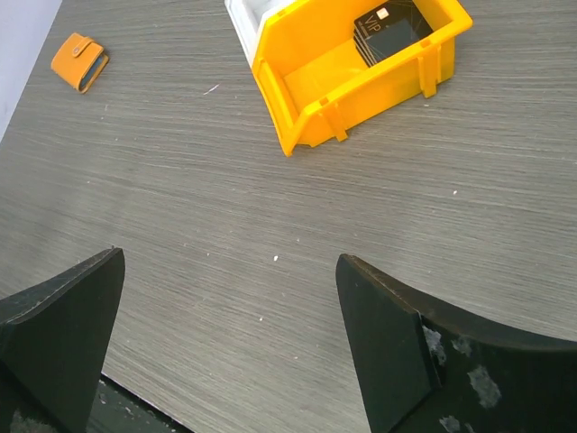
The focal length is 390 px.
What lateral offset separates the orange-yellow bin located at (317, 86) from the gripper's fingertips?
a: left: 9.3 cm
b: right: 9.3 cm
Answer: b: right: 9.3 cm
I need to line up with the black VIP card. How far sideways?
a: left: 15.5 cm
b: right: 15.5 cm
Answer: b: right: 15.5 cm
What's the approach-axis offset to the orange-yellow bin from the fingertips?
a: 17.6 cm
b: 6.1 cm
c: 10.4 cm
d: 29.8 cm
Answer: d: 29.8 cm
